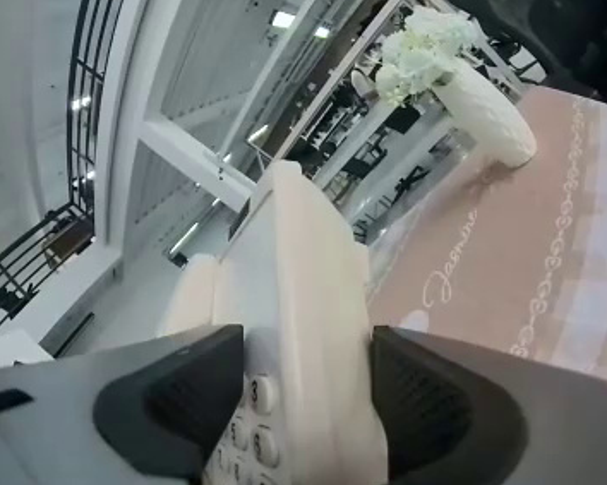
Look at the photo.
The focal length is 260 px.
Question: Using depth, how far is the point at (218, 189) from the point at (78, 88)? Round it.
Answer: About 2.3 meters, straight-line.

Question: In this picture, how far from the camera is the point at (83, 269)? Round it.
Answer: The camera is 3.3 meters from the point at (83, 269).

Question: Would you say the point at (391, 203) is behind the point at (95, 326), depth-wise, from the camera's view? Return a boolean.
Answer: False

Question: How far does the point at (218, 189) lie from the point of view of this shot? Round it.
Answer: Roughly 2.2 meters from the viewpoint.

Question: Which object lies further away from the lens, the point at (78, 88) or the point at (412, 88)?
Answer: That would be the point at (78, 88).

